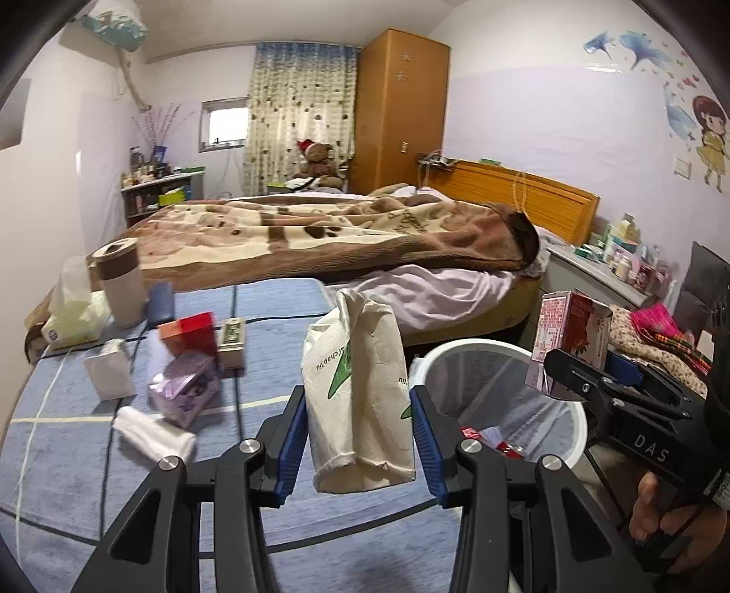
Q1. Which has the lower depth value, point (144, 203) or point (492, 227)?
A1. point (492, 227)

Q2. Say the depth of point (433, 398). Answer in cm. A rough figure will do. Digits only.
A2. 39

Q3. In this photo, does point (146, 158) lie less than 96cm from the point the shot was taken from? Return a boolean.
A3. False

